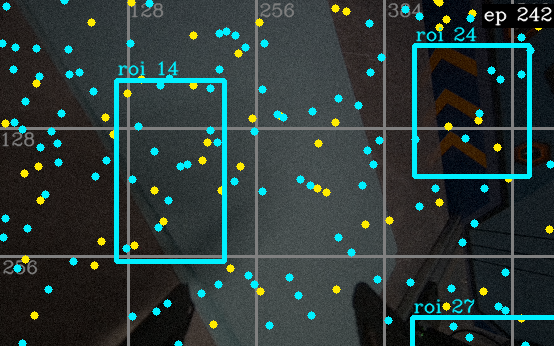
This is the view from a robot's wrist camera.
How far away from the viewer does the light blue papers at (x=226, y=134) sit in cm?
13.7cm.
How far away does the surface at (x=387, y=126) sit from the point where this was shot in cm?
28.0cm.
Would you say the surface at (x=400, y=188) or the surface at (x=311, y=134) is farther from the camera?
The surface at (x=400, y=188).
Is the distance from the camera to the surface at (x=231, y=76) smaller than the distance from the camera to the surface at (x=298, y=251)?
Yes.
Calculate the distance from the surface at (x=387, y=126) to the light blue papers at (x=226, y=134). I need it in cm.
22.9cm.
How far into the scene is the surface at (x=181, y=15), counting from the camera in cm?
12.2cm.
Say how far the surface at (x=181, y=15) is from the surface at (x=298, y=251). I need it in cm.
16.7cm.
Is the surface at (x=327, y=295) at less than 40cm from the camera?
Yes.
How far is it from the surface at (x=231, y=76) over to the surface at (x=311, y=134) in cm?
8.1cm.
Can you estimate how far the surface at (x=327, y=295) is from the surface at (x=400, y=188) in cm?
18.4cm.
